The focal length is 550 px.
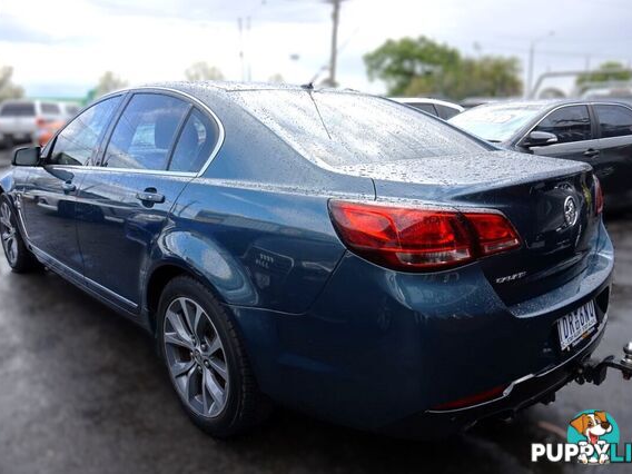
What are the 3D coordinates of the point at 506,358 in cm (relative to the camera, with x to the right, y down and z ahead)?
(64, 41, 184)

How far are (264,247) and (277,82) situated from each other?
1385mm

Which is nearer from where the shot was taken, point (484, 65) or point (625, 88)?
point (625, 88)

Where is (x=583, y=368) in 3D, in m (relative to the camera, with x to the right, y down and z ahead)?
(1.06, 0.52, 2.18)

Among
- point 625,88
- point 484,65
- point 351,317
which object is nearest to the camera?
point 351,317

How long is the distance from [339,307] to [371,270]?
0.57ft

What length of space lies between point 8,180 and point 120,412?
273 centimetres

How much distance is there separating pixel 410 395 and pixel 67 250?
8.35ft

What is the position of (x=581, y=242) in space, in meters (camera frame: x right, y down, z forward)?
(1.08, 0.02, 2.24)

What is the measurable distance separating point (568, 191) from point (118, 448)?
214cm

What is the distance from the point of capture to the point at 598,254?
2.44 meters

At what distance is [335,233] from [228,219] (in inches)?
20.6

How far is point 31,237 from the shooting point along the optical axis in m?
4.08

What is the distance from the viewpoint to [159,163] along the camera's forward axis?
8.81 feet

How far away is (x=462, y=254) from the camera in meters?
1.78

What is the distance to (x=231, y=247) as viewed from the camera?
7.00 feet

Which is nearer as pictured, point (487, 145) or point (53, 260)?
point (487, 145)

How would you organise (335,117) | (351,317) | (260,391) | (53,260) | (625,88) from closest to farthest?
1. (351,317)
2. (260,391)
3. (335,117)
4. (53,260)
5. (625,88)

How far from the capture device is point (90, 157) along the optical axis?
3273 millimetres

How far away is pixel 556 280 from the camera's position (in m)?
2.09

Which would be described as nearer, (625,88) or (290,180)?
(290,180)

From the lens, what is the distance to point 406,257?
1.75m

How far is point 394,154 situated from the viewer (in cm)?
234
